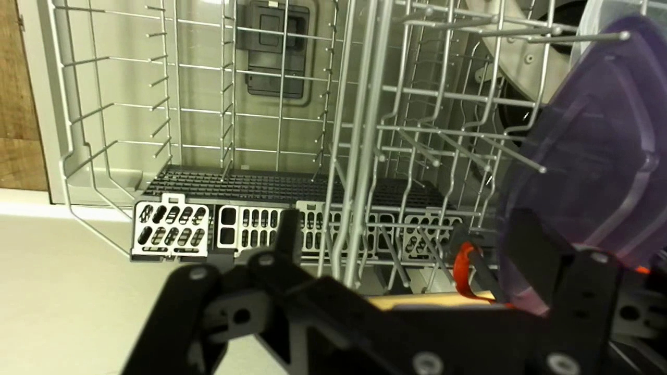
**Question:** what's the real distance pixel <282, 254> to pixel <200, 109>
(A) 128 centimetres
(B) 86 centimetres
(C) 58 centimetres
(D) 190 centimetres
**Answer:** C

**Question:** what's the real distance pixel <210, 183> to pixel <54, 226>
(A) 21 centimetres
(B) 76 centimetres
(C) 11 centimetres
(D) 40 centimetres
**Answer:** D

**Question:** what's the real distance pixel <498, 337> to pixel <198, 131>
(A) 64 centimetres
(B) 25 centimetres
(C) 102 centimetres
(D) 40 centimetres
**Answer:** A

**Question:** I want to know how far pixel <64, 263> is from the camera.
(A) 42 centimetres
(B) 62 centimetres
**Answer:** B

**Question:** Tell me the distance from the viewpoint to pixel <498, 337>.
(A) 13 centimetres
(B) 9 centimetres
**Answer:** B

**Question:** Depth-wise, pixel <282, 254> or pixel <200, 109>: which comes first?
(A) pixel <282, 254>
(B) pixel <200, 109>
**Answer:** A

